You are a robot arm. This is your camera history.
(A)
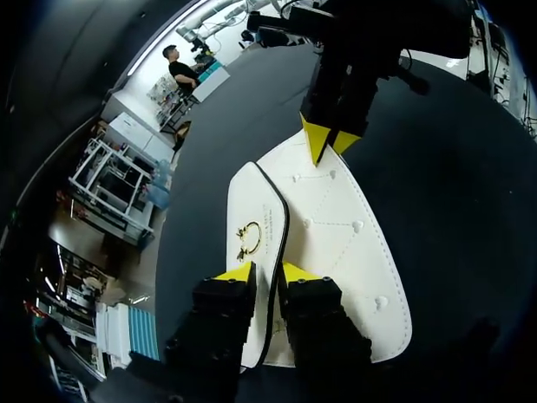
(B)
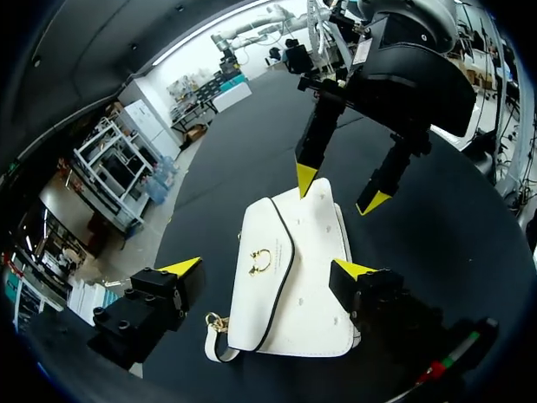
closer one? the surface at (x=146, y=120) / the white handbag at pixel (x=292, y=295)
the white handbag at pixel (x=292, y=295)
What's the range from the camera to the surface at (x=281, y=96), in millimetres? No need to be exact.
~821 millimetres
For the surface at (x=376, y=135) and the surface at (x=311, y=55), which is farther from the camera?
the surface at (x=311, y=55)
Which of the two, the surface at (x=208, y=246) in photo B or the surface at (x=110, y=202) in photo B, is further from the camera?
the surface at (x=110, y=202) in photo B
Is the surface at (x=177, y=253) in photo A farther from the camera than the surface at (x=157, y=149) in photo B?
no
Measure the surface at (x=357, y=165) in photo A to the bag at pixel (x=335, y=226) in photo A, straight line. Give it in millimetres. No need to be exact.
~99 millimetres
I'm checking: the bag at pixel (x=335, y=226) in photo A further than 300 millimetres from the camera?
no
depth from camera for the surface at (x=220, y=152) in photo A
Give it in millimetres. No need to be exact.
~425 millimetres
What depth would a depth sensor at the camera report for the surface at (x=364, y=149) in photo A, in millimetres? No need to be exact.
~189 millimetres
